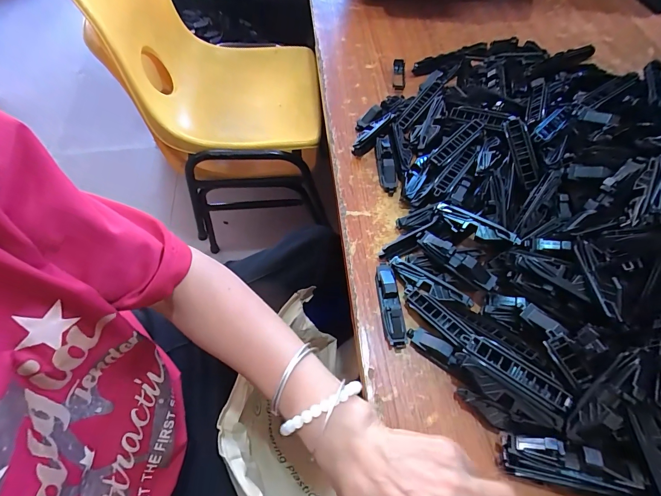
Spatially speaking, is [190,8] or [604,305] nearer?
[604,305]

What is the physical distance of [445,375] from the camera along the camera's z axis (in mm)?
288

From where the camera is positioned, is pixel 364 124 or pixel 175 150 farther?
pixel 175 150

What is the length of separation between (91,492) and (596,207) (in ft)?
1.588

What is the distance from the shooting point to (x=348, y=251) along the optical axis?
0.346m

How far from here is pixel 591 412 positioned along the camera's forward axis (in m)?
0.227

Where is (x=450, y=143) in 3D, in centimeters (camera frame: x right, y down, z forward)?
(13.0, -11.4, 36.8)

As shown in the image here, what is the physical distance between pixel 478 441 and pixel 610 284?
157 mm

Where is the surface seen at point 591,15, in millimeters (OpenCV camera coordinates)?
(409, -364, 530)

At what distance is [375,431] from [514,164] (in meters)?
0.296

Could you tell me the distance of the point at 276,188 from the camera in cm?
77.0

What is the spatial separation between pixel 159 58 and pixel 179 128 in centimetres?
19.0

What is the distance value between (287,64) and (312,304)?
1.954 ft

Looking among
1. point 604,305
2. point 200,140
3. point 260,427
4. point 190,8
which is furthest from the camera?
point 190,8

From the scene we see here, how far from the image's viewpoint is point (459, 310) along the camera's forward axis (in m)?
0.303

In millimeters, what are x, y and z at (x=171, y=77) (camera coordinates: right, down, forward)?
(-350, -374, 744)

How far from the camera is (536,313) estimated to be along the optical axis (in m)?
0.280

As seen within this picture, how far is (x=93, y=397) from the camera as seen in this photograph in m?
0.269

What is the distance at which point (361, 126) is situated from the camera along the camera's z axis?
0.418 m

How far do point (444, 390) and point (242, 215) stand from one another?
68.4cm

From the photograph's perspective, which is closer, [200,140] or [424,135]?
[424,135]

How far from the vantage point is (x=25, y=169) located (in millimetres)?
184

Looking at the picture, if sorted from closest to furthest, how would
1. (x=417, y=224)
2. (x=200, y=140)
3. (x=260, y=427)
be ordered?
1. (x=417, y=224)
2. (x=260, y=427)
3. (x=200, y=140)
